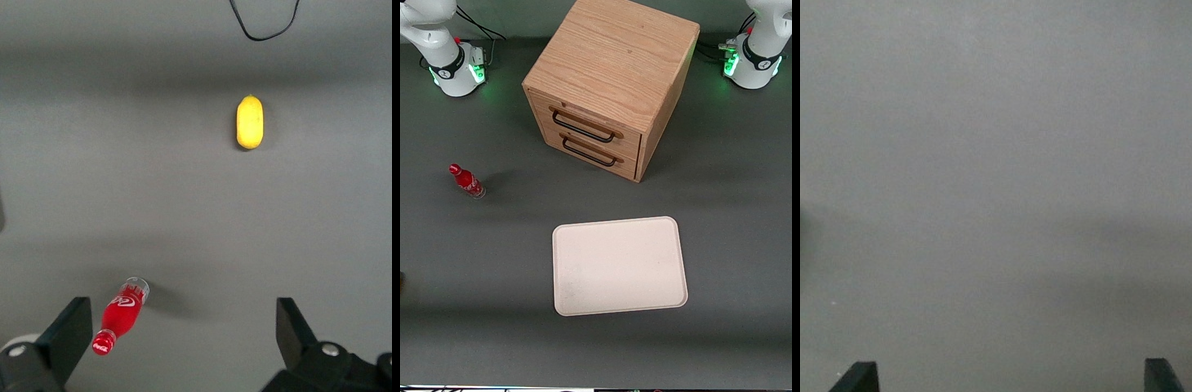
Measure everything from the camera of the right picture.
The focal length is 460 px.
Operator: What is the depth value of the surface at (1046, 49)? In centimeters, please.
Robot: 53.7cm
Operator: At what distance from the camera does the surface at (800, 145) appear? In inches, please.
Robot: 23.9in
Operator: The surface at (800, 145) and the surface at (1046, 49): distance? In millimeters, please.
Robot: 332mm
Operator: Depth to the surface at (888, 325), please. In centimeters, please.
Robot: 64.2cm
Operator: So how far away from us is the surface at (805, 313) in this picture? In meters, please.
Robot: 0.656m
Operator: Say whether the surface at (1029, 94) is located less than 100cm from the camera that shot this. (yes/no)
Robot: Yes
